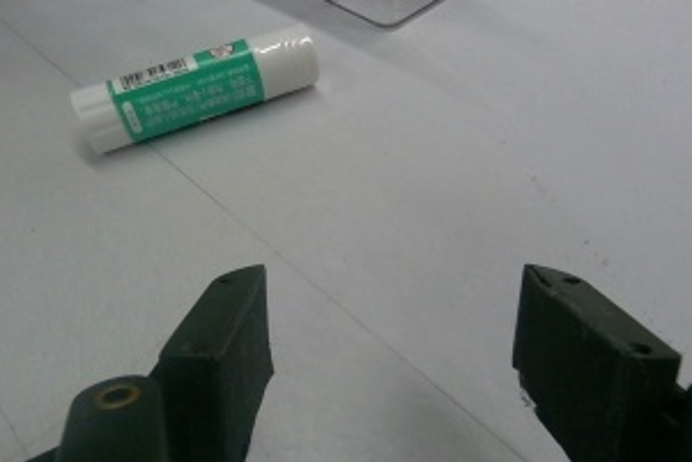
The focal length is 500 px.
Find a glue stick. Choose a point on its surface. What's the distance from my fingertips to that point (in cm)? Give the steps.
Where the fingertips would meet: at (387, 313), depth ≈ 11.2 cm
Glue stick: at (196, 93), depth ≈ 19.5 cm
Forward = object depth - fingertip depth = 19.5 - 11.2 = 8.3 cm
Right of the fingertips ≈ -6.8 cm
Down from the fingertips ≈ -8.0 cm
Distance = sqrt(forward^2 + right^2 + down^2) = sqrt(8.3^2 + (-6.8)^2 + (-8.0)^2) = 13.4 cm
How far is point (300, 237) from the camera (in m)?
0.17
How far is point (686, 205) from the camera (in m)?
0.17
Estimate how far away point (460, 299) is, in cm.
15.8
